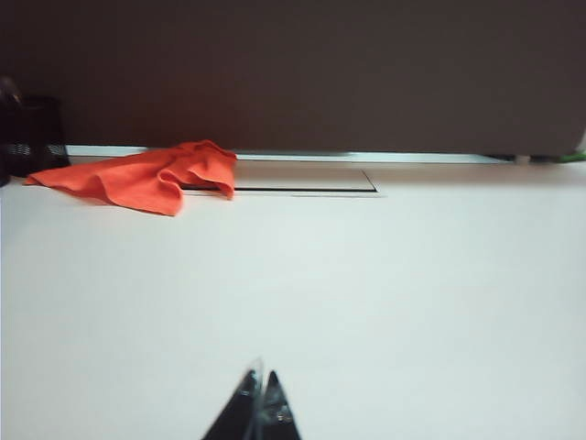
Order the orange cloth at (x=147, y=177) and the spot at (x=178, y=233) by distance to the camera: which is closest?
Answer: Pretty sure it's the spot at (x=178, y=233).
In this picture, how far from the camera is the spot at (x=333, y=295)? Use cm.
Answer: About 39.3 cm from the camera.
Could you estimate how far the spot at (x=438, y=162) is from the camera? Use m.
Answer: About 0.768 m.
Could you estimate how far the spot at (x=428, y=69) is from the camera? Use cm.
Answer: About 66.4 cm from the camera.
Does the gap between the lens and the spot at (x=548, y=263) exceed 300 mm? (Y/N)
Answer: Y
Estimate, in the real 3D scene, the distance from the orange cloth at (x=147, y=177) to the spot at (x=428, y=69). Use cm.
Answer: Roughly 46.1 cm in a straight line.
